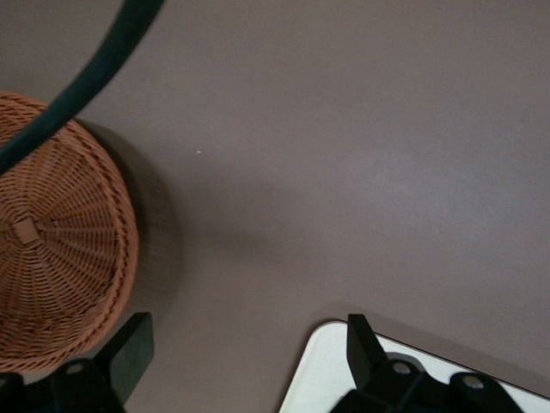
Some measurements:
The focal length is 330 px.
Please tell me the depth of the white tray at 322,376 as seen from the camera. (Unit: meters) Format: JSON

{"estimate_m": 0.387}

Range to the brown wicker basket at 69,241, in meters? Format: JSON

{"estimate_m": 0.373}

